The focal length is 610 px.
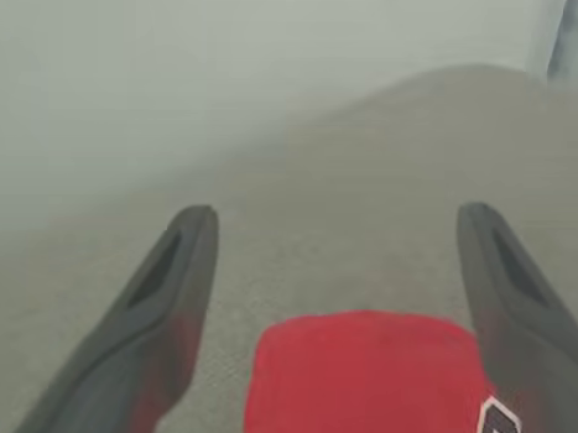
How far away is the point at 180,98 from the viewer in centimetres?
62.9

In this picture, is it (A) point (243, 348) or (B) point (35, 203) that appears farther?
(B) point (35, 203)

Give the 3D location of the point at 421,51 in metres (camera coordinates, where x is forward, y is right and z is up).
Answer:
(0.853, 0.191, 0.241)

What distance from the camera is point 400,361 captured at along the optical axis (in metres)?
0.256

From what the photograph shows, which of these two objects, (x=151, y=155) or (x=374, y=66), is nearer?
(x=151, y=155)

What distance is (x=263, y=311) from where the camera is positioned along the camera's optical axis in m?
0.331

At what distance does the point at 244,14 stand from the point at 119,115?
0.164 m

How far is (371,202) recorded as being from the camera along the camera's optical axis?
411 millimetres

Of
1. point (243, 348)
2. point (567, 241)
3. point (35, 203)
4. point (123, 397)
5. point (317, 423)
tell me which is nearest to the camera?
point (123, 397)

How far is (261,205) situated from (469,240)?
31.8cm

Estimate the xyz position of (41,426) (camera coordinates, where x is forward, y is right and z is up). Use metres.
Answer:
(0.070, -0.027, -0.023)

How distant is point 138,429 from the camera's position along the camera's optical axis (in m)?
0.076

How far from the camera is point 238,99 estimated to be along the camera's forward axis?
0.679 meters

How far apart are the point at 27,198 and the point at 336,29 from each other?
38.9cm

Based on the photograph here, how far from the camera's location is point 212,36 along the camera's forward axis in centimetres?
61.7

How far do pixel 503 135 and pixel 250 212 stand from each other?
23.0 centimetres

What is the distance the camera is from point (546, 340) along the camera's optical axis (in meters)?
0.073

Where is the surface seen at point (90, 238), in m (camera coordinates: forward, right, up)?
(0.394, -0.123, -0.013)

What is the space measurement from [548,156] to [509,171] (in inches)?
1.90

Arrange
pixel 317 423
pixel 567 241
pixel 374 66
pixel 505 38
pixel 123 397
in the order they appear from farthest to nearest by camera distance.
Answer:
pixel 505 38, pixel 374 66, pixel 567 241, pixel 317 423, pixel 123 397

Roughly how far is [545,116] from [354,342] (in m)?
0.353

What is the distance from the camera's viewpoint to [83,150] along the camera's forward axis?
589 mm

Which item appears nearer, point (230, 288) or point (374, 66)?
point (230, 288)
